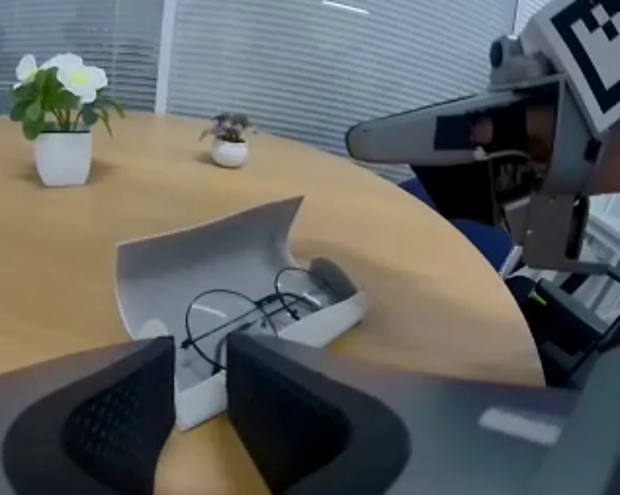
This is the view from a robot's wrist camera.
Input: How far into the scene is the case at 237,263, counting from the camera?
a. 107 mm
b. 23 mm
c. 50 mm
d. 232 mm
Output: d. 232 mm
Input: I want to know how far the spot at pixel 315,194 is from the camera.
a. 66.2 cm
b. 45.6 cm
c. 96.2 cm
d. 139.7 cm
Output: b. 45.6 cm
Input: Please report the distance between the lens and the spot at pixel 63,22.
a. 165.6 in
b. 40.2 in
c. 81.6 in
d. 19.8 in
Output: d. 19.8 in
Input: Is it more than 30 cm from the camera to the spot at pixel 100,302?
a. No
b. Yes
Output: a. No
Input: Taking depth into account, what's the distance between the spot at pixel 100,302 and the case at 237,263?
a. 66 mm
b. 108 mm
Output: b. 108 mm
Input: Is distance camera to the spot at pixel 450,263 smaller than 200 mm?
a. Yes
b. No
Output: b. No
